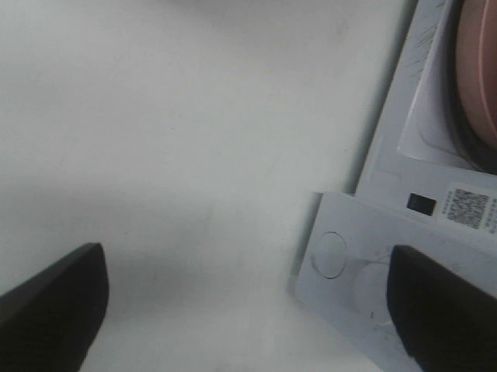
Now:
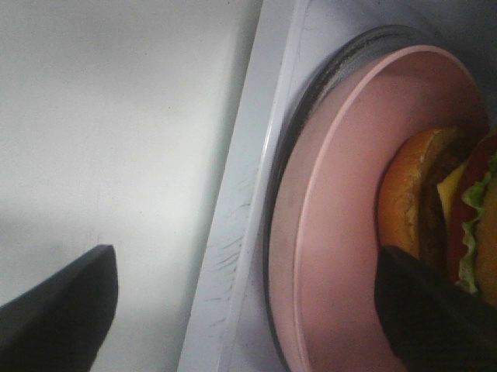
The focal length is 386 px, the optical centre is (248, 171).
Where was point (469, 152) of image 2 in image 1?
out of view
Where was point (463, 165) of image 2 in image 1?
out of view
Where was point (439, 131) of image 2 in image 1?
out of view
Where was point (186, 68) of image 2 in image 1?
out of view
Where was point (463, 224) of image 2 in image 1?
out of view
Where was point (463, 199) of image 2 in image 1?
out of view
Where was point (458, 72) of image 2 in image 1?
out of view
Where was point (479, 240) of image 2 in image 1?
out of view
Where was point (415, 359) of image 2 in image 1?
on the gripper
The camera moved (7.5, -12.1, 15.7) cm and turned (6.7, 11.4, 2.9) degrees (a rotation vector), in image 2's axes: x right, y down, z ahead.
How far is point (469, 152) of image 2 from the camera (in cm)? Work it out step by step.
Match in image 1: out of view, so can't triangulate
Depth ≈ 21.4 cm
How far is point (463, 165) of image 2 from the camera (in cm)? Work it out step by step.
Match in image 1: out of view, so can't triangulate
Depth ≈ 20.3 cm
